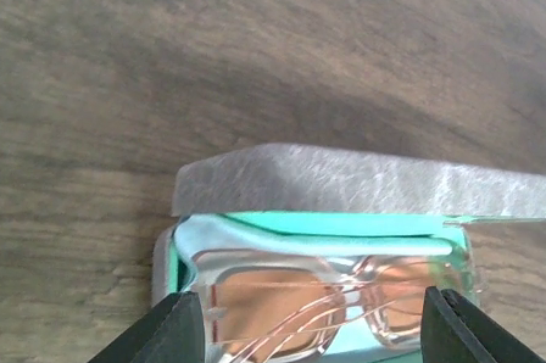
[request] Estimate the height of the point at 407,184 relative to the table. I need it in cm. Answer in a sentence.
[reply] The point at 407,184 is 8.3 centimeters above the table.
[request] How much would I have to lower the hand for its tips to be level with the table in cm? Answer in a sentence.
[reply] The tool tip's height over the table is 9.3 centimeters.
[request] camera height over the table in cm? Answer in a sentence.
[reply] The lens's height over the table is 17.5 centimeters.
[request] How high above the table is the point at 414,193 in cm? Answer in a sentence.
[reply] Measured up from the table, the point at 414,193 is at 8.2 centimeters.
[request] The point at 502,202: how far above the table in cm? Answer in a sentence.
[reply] Relative to the table, the height of the point at 502,202 is 8.1 centimeters.
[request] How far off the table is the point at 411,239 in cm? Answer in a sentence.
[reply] Relative to the table, the height of the point at 411,239 is 1.9 centimeters.
